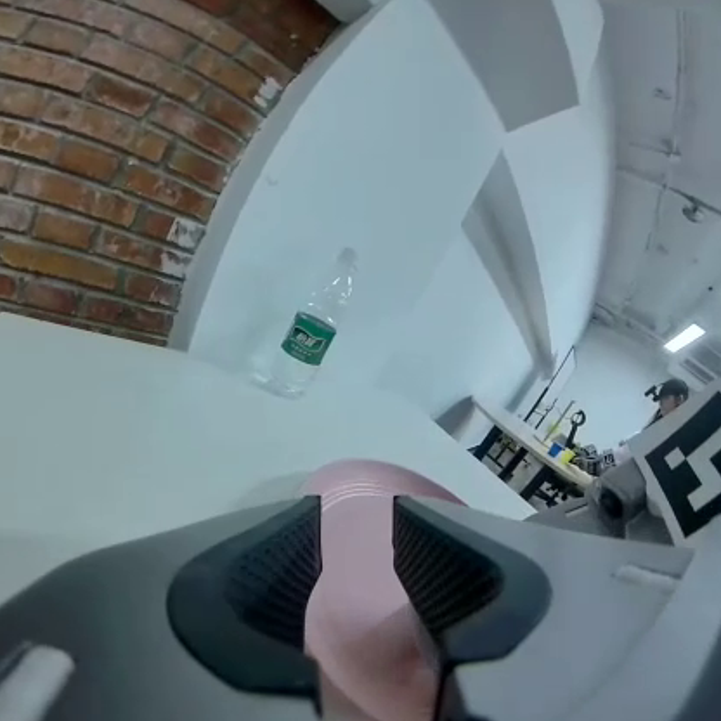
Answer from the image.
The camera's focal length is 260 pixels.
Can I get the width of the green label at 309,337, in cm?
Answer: 5.6 cm
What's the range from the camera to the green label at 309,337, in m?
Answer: 0.332 m
